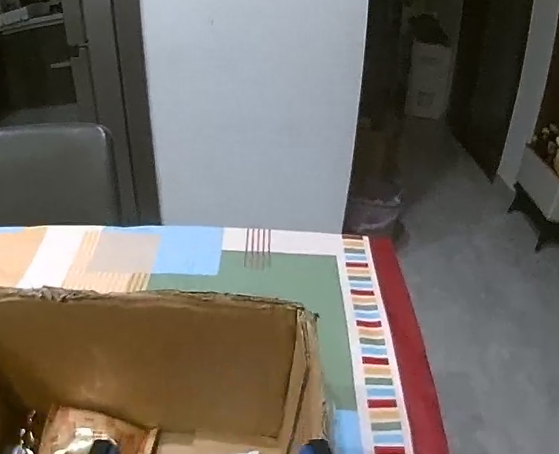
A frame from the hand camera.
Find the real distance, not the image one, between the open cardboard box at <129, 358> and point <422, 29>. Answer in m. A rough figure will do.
~3.5 metres.
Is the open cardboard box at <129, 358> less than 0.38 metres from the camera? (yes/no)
Yes.
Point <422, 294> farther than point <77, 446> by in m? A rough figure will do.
~1.4 metres.
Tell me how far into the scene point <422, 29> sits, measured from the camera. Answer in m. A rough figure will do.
~3.1 metres.
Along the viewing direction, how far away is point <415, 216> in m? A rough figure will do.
~2.1 metres.
